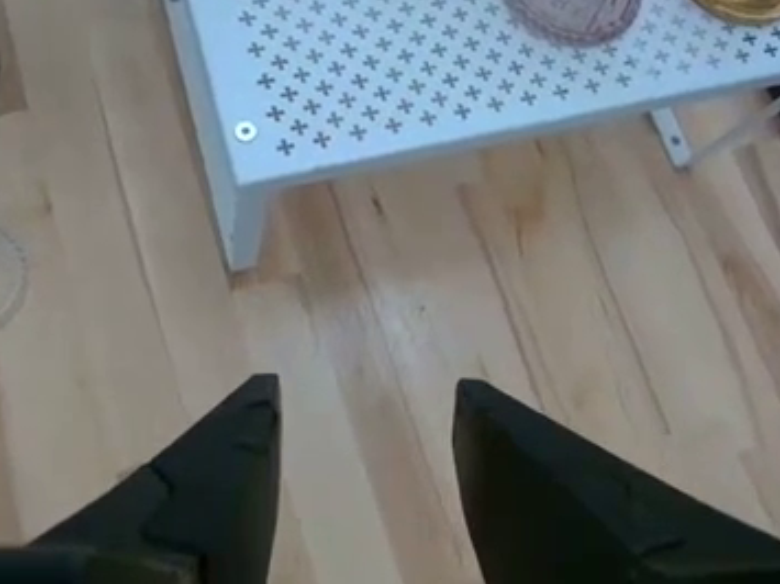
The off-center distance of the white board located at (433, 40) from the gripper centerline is 4.8 cm to the right.
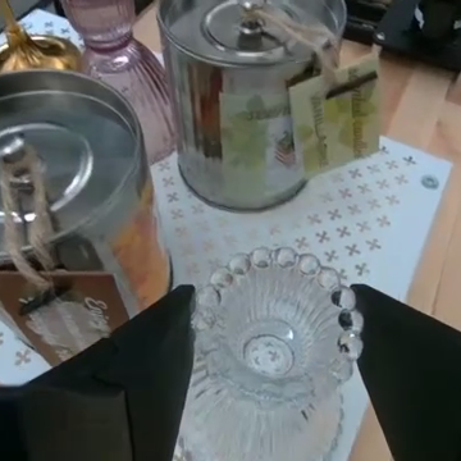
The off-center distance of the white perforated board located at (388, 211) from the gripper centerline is 7.8 cm to the right.
